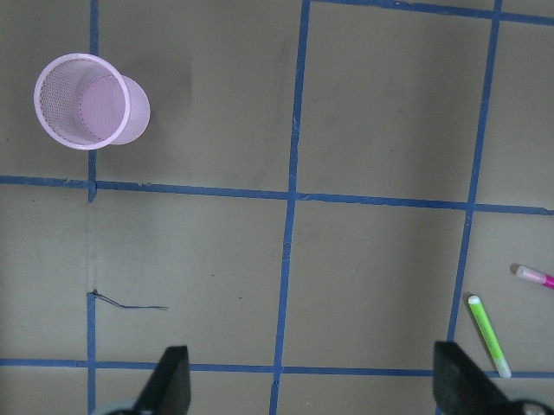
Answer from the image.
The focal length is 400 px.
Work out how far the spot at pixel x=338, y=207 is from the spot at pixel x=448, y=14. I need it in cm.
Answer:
27.3
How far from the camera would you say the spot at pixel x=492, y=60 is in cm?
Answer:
50.5
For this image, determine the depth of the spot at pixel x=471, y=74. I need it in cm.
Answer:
50.6
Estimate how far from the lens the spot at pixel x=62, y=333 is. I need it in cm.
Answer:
52.3
